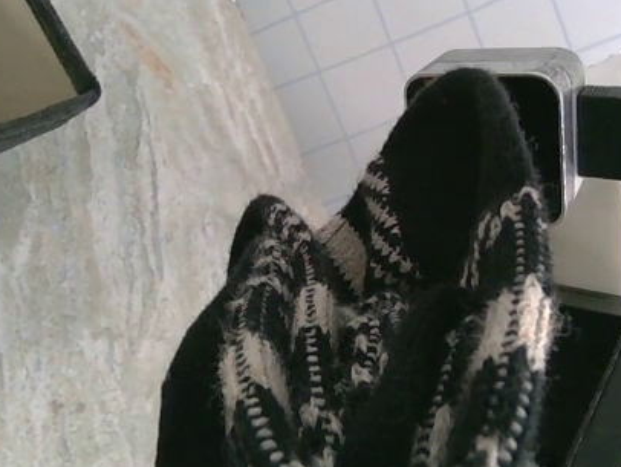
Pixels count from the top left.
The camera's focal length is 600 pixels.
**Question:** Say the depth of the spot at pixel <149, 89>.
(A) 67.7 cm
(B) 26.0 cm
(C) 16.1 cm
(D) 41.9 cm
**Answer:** D

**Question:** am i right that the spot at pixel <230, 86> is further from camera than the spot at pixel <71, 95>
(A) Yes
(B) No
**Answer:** A

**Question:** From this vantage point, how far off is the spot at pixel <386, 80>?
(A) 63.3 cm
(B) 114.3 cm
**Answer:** A

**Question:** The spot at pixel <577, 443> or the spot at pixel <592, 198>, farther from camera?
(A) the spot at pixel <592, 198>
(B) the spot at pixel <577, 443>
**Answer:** A

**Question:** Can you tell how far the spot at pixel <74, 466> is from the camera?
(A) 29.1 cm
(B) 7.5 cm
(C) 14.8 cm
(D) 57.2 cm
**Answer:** A

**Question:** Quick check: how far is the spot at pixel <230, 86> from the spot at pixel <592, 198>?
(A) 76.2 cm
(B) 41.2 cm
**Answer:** B

